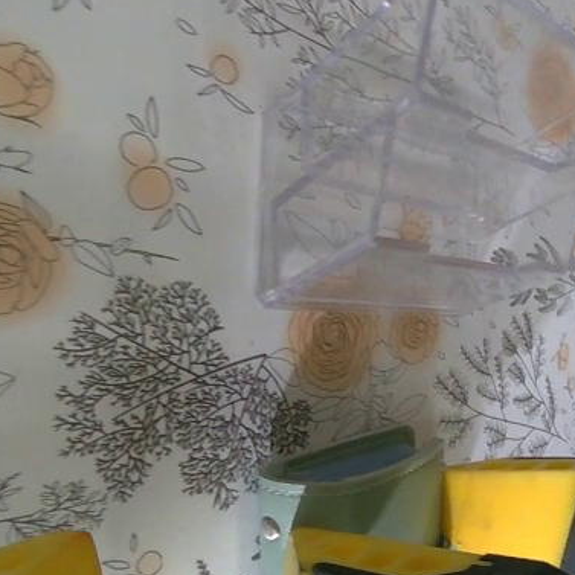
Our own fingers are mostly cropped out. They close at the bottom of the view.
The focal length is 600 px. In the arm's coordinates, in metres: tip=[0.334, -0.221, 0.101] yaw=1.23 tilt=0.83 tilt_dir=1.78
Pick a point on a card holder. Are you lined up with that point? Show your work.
Card holder: pixel (371, 485)
Spot straight below the gripper: (119, 459)
Error right in the image ~ 0.068 m
Error up in the image ~ -0.016 m
Image right, in the arm's axes = (cos(yaw), sin(yaw)) = (cos(1.23), sin(1.23)) = (0.334, 0.942)
Image up, in the arm's axes = (-sin(yaw), cos(yaw)) = (-0.942, 0.334)
Move = error right * image right + error up * image up = 0.068 * (0.334, 0.942) + (-0.016) * (-0.942, 0.334) = (0.038, 0.059) m
Goal = tip + move = (0.334, -0.221) + (0.038, 0.059) = (0.372, -0.162) m
Distance to move = sqrt(0.038**2 + 0.059**2) = 0.070 m
Lined up (within 0.02 m)? 0.070 >= 0.02, so no
